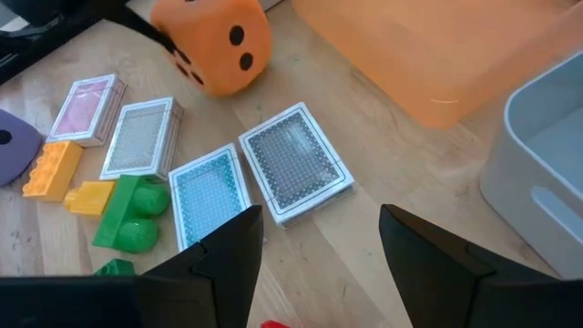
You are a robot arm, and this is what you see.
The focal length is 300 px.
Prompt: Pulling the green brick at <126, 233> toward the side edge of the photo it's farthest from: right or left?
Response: Right

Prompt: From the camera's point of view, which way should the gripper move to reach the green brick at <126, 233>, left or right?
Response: Left

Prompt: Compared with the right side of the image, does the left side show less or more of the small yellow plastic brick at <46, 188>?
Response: More

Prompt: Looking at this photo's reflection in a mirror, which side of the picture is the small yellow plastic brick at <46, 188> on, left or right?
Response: Right

